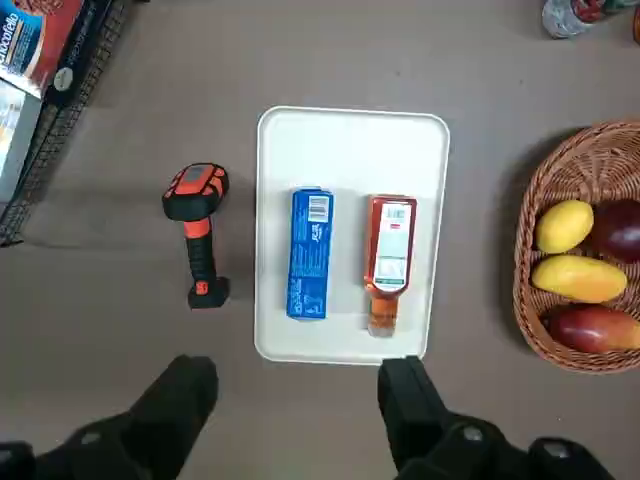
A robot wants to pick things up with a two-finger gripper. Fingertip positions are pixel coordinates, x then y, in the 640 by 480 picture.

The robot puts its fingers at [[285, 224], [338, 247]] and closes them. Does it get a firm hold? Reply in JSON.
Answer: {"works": true}

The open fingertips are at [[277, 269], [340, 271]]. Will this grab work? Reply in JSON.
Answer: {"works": true}

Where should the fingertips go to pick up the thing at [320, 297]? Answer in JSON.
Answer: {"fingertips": [[284, 251], [336, 254]]}

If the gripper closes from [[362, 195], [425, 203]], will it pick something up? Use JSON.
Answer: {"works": false, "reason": "off_balance"}

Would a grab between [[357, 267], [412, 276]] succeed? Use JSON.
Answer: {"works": true}

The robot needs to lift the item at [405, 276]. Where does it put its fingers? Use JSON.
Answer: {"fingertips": [[357, 266], [413, 270]]}

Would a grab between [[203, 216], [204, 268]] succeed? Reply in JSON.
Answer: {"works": false, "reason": "too_narrow"}

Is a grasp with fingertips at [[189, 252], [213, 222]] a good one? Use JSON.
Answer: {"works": false, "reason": "too_narrow"}

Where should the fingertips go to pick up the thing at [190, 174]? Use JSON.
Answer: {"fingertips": [[181, 240], [221, 234]]}

